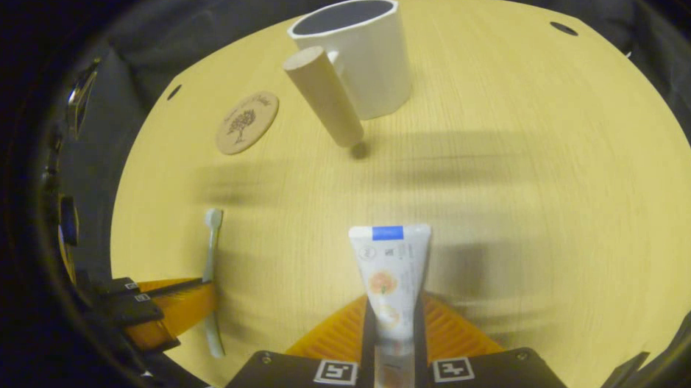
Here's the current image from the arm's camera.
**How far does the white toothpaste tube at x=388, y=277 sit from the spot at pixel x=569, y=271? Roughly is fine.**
They're about 5 in apart.

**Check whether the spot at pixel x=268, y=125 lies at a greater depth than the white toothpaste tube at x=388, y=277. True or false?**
True.

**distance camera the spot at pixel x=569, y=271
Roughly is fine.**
Around 4 in.

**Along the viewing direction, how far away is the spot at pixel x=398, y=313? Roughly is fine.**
About 5 in from the camera.

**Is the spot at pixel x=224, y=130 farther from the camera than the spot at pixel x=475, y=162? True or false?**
True.

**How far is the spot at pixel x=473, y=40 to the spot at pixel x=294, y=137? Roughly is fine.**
approx 10 in

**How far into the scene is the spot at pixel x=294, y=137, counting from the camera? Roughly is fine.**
It's about 8 in away.

